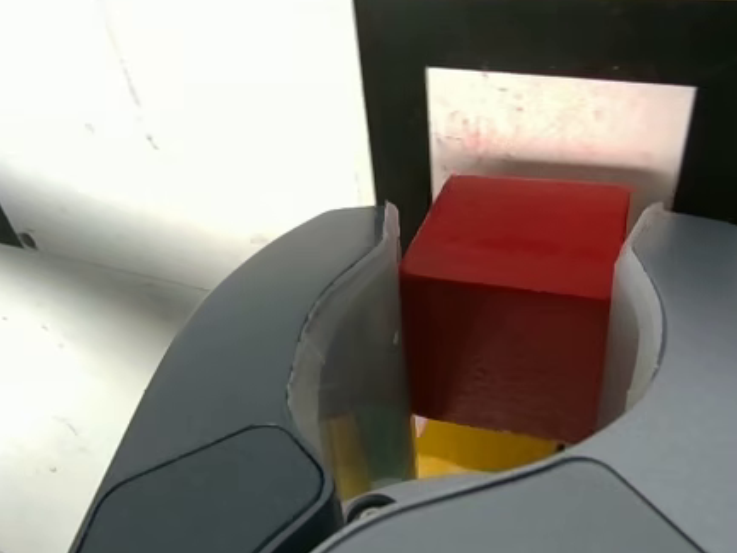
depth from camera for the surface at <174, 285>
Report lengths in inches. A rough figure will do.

10 in

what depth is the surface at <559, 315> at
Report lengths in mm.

114 mm

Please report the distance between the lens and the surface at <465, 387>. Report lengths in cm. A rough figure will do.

13 cm

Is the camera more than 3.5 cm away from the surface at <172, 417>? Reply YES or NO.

YES

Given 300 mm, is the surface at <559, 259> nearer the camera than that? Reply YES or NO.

YES

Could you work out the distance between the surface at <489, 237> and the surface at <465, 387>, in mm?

30 mm

